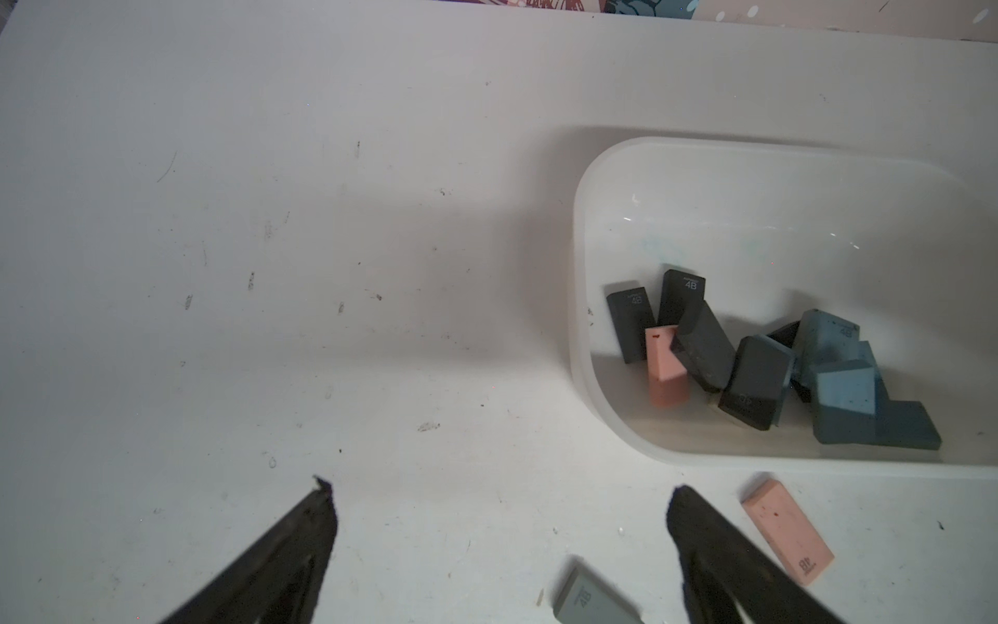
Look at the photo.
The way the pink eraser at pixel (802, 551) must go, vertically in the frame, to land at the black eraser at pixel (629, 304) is up.
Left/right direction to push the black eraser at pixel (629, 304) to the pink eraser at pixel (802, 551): right.
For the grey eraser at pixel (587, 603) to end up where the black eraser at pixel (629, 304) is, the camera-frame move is 3.8 cm right, 14.9 cm up and 4.2 cm forward.
